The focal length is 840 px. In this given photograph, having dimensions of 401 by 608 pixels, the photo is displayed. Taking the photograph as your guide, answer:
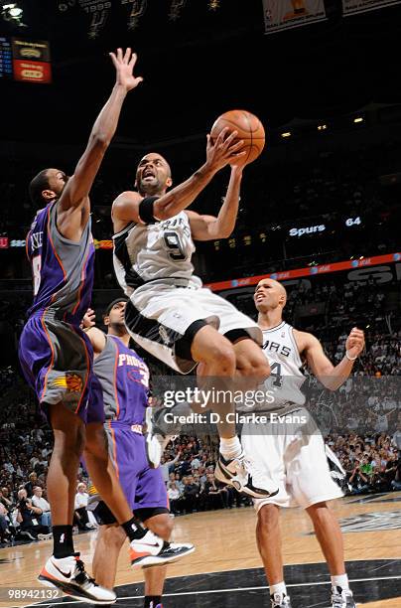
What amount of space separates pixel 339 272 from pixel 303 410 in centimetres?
2228

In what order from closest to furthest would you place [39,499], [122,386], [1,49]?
1. [122,386]
2. [39,499]
3. [1,49]

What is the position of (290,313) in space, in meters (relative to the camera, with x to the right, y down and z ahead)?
(2.79, 0.29, 26.08)

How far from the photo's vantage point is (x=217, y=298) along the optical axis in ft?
16.6

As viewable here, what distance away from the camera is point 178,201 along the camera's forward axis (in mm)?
4387

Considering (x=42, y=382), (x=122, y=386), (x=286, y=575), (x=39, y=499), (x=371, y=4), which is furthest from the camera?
(x=371, y=4)

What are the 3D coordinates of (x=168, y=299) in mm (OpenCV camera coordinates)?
(-185, -26, 4828)

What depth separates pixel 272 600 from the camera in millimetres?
5492

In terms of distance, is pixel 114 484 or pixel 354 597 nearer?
pixel 114 484

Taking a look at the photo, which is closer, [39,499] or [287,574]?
[287,574]

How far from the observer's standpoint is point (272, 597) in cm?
547

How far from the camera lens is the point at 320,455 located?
231 inches

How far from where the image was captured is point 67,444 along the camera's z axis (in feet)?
13.6

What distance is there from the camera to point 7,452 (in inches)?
739

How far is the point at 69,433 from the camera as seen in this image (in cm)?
418

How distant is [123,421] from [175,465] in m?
11.0

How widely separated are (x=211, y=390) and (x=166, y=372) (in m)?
17.7

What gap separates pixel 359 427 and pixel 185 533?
6.83 meters

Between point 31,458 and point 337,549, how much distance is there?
44.1 ft

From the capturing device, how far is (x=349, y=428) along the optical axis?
18141 millimetres

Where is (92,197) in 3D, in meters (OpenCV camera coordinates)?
(-3.43, -3.40, 26.73)

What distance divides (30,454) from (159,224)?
571 inches

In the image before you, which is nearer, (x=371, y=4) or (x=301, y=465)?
(x=301, y=465)
